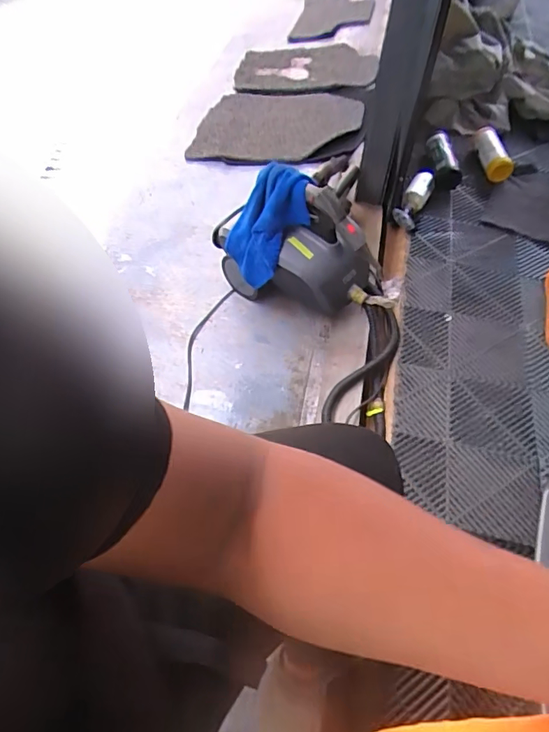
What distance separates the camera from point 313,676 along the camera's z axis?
851mm

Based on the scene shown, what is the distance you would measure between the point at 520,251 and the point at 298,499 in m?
1.435

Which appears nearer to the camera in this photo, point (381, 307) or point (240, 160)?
point (381, 307)

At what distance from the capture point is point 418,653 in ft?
0.932

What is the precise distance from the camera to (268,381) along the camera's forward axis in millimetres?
1240

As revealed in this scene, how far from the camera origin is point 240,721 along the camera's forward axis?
0.833 metres

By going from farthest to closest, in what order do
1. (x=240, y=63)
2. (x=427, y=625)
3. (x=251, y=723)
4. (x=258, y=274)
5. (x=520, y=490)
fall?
(x=240, y=63) → (x=258, y=274) → (x=520, y=490) → (x=251, y=723) → (x=427, y=625)

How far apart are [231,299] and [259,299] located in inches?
3.29

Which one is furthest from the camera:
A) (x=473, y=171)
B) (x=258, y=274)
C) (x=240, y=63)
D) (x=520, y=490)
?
(x=240, y=63)

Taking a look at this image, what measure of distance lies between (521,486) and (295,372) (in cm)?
56.7

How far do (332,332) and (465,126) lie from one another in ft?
3.331

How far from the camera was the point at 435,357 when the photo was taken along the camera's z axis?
125.8 cm

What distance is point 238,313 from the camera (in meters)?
1.365

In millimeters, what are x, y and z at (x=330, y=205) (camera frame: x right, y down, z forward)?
(127, -362, 1107)

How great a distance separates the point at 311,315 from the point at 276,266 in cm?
18.2

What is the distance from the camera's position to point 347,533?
0.973 ft

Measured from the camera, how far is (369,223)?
155.4 cm

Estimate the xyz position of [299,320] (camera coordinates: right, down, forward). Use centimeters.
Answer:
(6.7, -12.4, 132.7)

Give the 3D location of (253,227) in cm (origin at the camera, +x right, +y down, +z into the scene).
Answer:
(-5.1, -33.1, 117.1)

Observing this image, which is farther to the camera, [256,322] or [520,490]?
[256,322]

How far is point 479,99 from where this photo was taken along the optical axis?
1.767 metres

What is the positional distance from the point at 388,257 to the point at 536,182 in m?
0.648

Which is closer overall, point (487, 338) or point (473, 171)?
point (487, 338)
